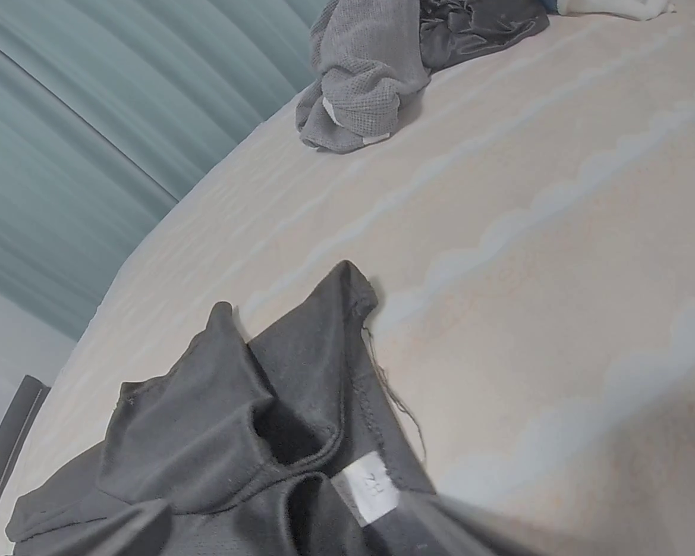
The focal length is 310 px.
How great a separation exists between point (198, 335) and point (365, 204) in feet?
0.496

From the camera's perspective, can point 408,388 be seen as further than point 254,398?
No

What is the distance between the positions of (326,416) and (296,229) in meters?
0.169

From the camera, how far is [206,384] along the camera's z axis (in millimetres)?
164

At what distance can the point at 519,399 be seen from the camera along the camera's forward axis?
8.4 centimetres

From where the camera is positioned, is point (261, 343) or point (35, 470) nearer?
point (261, 343)

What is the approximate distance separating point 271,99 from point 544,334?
142.6cm

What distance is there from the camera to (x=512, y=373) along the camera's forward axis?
91mm

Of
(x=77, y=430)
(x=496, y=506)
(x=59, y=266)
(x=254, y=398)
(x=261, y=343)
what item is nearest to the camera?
(x=496, y=506)

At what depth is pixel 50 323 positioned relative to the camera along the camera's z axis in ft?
5.452

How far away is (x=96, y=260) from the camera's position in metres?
1.492

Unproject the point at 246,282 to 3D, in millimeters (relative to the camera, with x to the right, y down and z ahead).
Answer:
(-79, 2, 236)

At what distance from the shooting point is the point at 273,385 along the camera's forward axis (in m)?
0.137

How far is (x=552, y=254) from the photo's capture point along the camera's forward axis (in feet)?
0.366

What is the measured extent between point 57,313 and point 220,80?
196.7 centimetres

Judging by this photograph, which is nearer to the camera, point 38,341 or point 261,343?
point 261,343

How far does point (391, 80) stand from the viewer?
9.97 inches

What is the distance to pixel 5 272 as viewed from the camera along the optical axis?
1.318m

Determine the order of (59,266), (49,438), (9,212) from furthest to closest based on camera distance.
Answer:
(59,266) > (9,212) > (49,438)

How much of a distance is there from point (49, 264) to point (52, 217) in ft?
1.229

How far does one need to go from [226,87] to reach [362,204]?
1311 mm

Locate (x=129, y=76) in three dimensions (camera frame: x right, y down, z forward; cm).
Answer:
(-85.2, -92.3, 103.0)

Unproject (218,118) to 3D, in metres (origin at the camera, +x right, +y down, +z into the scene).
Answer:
(-0.519, -0.714, 1.228)
